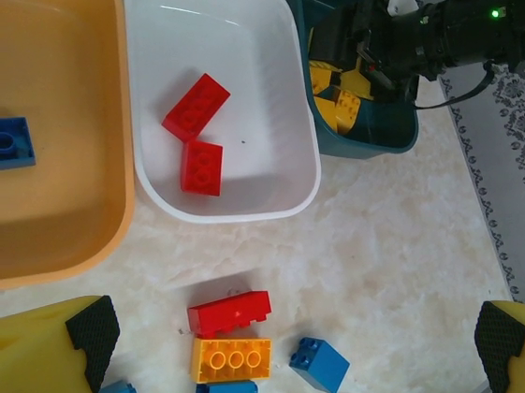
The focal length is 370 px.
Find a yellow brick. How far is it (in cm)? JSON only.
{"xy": [219, 361], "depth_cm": 29.6}
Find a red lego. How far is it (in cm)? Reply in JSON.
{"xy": [219, 315], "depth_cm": 29.5}
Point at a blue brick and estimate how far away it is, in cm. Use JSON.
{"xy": [319, 364], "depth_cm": 32.9}
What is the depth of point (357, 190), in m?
0.45
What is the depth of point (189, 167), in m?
0.32
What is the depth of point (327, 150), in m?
0.40
